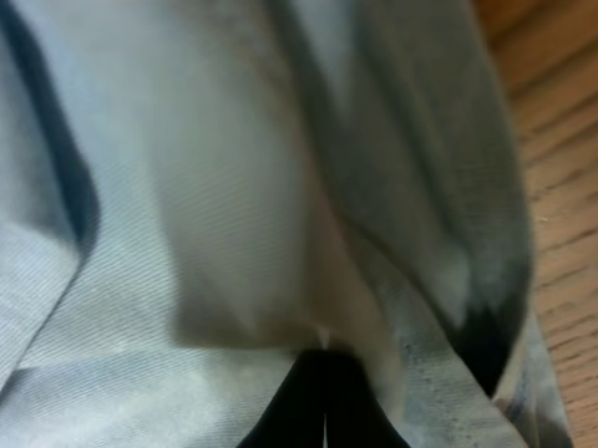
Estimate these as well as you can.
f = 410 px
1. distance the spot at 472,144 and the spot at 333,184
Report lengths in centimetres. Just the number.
2.5
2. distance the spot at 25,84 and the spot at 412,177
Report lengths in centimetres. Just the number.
6.6
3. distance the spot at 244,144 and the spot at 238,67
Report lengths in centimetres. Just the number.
1.3
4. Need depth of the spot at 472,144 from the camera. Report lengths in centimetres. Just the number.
6.5
